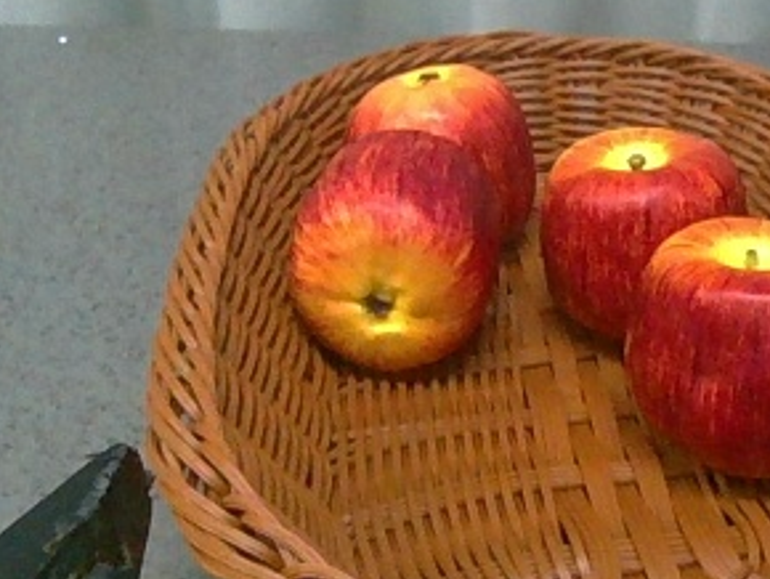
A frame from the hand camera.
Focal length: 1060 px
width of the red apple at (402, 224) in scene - 63 mm
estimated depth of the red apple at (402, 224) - 310 mm
